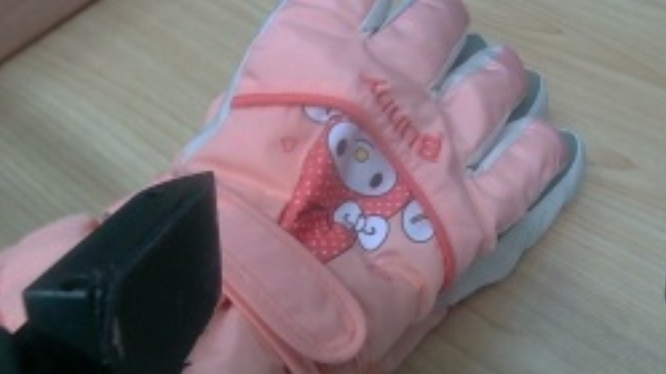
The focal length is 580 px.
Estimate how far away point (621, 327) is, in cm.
21.0
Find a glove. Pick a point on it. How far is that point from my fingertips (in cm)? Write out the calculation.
Where the fingertips would meet: at (432, 215), depth ≈ 11.2 cm
Glove: at (378, 145), depth ≈ 17.1 cm
Ahead = object depth - fingertip depth = 17.1 - 11.2 = 5.9 cm
Right of the fingertips ≈ -1.1 cm
Down from the fingertips ≈ -1.7 cm
Total distance = √(ahead² + right² + down²) = √(5.9² + (-1.1)² + (-1.7)²) = 6.2 cm
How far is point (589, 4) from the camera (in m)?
0.318
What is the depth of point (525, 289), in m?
0.222
